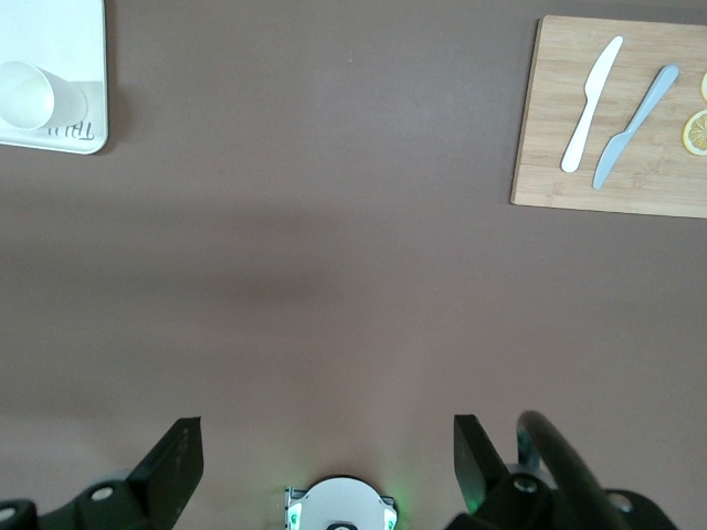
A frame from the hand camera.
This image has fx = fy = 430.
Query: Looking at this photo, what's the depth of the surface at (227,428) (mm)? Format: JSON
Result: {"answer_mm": 705}
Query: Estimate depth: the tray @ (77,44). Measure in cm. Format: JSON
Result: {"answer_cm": 55.1}
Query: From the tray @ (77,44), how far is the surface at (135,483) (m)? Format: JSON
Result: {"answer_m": 0.635}
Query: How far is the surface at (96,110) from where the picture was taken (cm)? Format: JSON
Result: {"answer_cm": 57.1}
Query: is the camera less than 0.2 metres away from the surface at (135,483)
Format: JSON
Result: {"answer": true}
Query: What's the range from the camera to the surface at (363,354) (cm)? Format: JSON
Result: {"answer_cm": 66.9}
